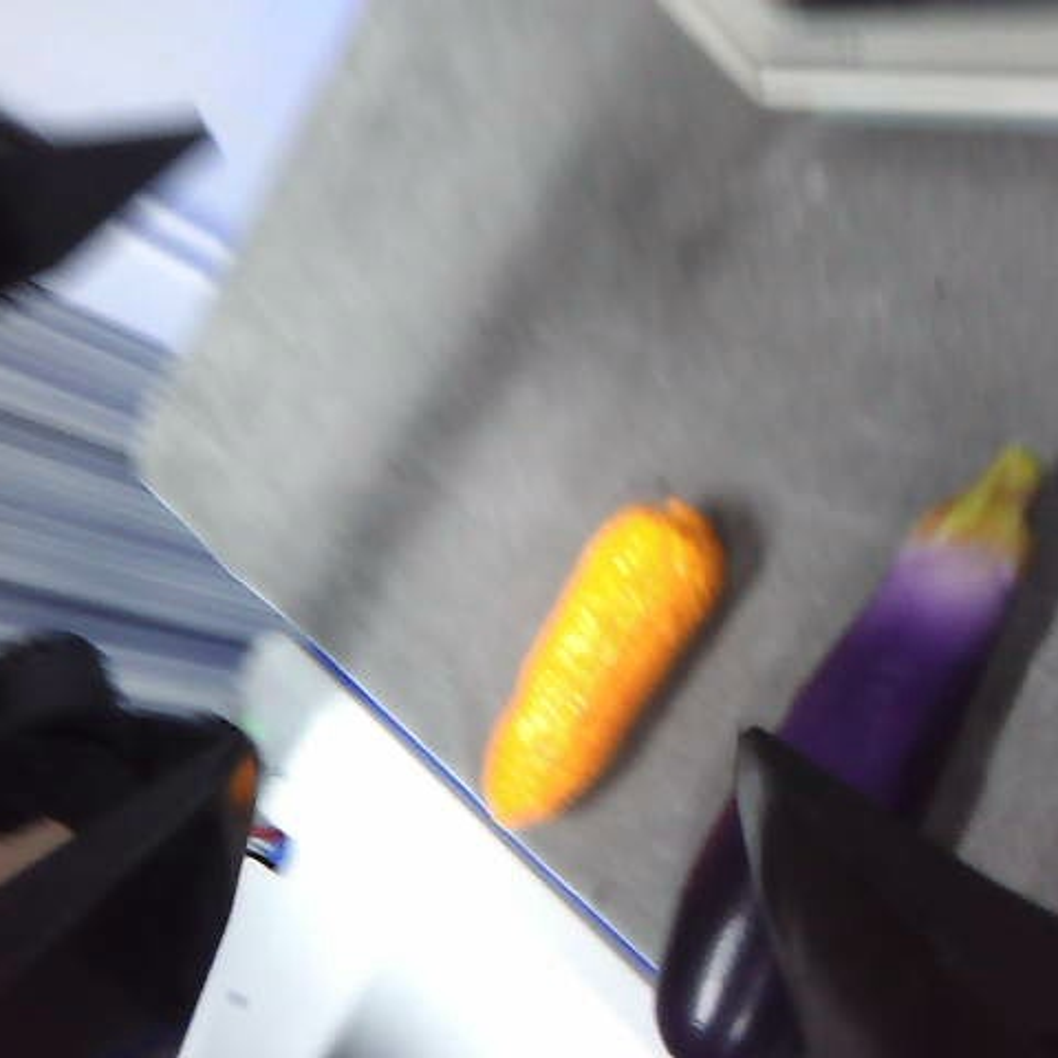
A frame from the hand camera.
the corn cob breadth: 5 centimetres
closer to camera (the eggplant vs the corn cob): the eggplant
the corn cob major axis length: 14 centimetres
